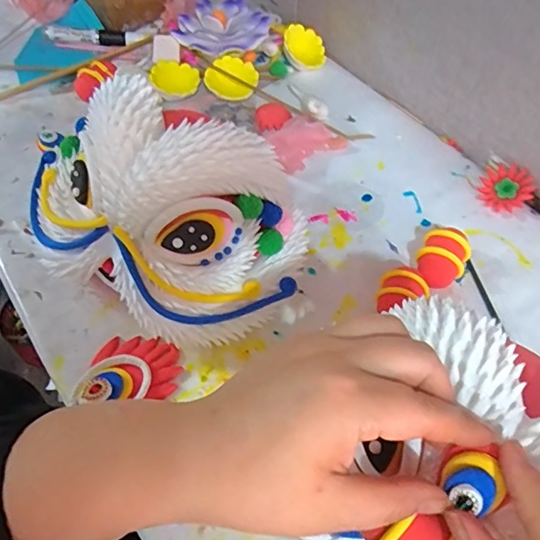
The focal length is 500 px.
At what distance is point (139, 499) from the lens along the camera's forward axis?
0.196 metres

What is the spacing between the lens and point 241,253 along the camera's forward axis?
367 mm

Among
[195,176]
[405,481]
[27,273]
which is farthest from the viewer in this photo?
[27,273]

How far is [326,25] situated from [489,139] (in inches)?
9.67

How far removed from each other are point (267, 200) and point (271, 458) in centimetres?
22.3

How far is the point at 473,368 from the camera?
0.235m

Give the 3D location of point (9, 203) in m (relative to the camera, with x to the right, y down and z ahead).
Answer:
(-0.241, -0.061, 0.463)

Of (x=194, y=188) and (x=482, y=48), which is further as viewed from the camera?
(x=482, y=48)

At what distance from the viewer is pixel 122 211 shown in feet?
1.111

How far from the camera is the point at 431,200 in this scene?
0.488 metres

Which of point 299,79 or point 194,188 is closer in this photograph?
point 194,188

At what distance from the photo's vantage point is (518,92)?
0.445 m

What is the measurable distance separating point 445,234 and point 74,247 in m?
0.302

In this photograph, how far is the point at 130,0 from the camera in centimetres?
59.7

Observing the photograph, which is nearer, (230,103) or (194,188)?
(194,188)

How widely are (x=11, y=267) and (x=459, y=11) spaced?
1.492 feet

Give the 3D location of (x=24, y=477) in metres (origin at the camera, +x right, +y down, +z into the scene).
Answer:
(-0.099, 0.084, 0.202)

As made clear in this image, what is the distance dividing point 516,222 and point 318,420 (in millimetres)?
370

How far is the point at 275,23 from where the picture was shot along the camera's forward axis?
1.999 feet

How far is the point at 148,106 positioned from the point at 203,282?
126 mm

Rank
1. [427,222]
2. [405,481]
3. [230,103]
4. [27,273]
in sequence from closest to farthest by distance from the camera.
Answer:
[405,481] < [27,273] < [427,222] < [230,103]

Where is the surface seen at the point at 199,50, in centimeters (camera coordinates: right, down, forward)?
(-7.9, -24.8, 56.6)

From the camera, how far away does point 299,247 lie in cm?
40.6
